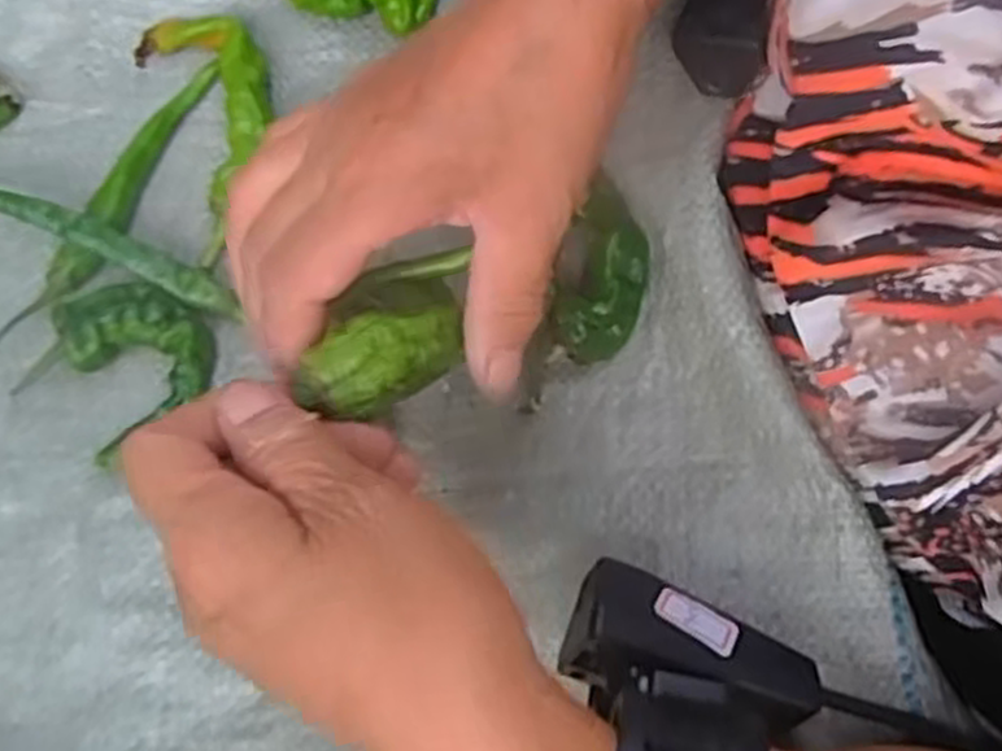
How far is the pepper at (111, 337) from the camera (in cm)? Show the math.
Edge pixels: (19, 383), (211, 383)
True size ≈ 6.9 cm
Apparent size = 211 − 19 = 192 px
Focal length ≈ 970 px
Distance from the camera = focal length × true size ÷ apparent size = 970 × 6.9 ÷ 192 = 34.9 cm
